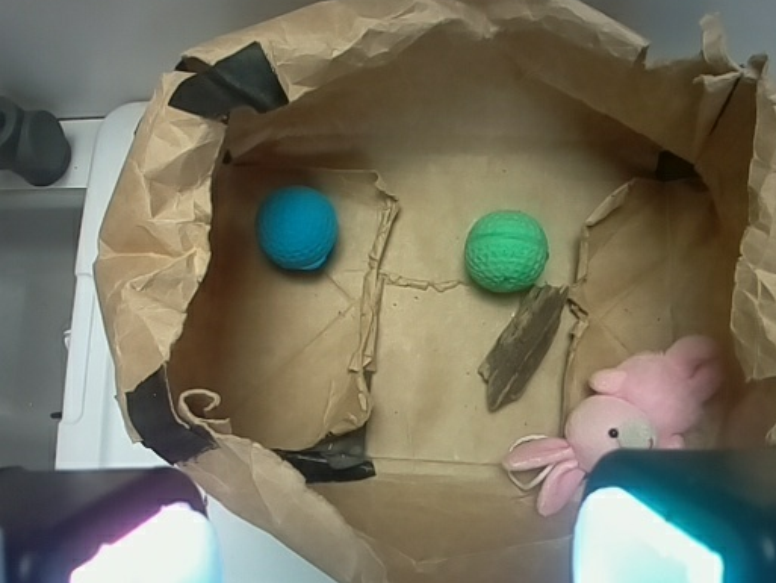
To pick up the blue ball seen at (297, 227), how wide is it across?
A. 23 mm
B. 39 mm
B
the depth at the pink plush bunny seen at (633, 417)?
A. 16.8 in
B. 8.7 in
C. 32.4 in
B
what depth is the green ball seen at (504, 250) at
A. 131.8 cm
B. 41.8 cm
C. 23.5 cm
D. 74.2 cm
C
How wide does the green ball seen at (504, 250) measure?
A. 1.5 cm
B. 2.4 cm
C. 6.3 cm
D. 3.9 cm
D
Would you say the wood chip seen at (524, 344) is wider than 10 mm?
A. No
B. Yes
B
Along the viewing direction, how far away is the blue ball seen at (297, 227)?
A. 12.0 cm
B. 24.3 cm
B
